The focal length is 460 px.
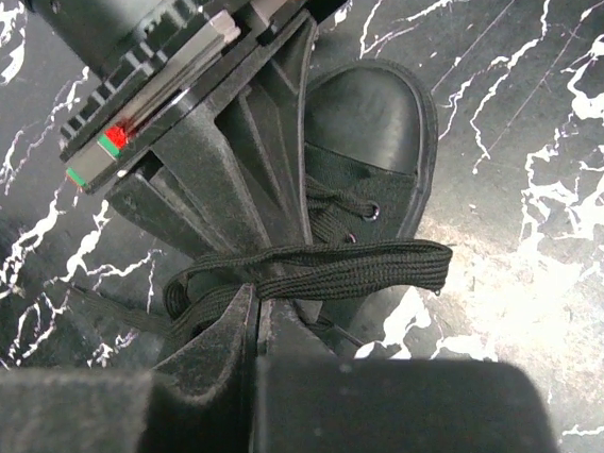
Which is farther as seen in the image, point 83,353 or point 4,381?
point 83,353

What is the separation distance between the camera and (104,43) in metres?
0.14

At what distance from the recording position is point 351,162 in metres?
0.20

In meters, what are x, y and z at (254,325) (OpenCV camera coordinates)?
(-0.012, 0.025, 0.114)

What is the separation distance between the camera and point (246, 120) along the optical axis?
0.15 metres

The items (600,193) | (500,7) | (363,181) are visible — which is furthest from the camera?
(500,7)

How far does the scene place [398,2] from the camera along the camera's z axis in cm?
25.4

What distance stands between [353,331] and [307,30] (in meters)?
0.14

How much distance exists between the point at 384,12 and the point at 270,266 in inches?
6.94

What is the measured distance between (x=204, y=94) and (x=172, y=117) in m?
0.01

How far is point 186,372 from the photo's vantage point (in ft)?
0.25

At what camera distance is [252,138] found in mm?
149

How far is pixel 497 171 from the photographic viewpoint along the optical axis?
0.748 feet

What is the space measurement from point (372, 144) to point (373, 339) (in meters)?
0.10

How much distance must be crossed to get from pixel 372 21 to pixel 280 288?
17.6 centimetres

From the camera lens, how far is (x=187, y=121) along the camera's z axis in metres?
0.12

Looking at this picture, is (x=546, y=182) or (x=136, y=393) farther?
(x=546, y=182)

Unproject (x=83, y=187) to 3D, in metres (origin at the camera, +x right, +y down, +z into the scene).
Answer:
(-0.072, -0.013, 0.149)

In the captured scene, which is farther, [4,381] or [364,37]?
[364,37]

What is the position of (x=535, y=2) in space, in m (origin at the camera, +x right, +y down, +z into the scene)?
(0.118, -0.113, 0.239)

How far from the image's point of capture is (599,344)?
20.7 centimetres

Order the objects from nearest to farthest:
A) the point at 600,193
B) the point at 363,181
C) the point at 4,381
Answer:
1. the point at 4,381
2. the point at 363,181
3. the point at 600,193
